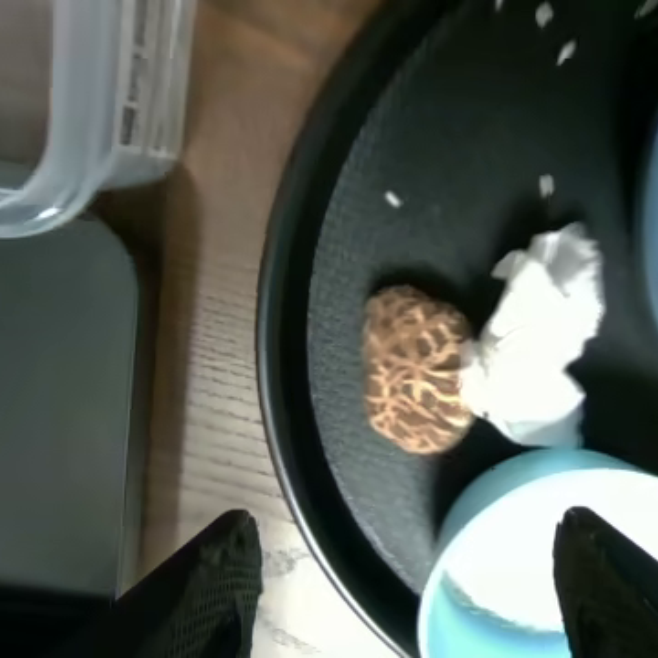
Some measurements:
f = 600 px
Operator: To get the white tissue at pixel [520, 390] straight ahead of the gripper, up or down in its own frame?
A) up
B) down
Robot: B
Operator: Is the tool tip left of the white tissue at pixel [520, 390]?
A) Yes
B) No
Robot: A
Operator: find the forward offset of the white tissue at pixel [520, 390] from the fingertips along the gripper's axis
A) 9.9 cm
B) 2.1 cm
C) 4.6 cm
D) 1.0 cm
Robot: A
